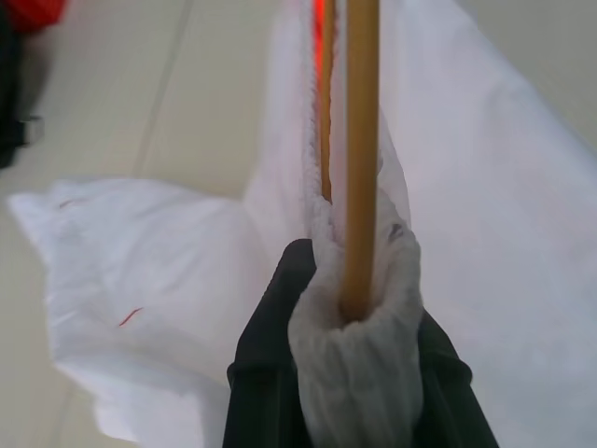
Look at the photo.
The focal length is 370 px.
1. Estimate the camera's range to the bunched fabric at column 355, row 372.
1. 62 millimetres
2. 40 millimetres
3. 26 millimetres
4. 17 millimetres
1. 62 millimetres
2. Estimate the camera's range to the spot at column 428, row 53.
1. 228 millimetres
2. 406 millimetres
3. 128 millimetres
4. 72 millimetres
1. 228 millimetres
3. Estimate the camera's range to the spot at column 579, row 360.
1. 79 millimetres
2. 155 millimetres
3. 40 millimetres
2. 155 millimetres
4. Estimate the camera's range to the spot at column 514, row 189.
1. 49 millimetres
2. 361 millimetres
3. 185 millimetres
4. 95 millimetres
3. 185 millimetres
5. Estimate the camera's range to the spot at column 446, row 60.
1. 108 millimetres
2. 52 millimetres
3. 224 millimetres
3. 224 millimetres
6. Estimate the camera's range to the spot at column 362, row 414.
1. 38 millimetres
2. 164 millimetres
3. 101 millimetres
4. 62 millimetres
4. 62 millimetres
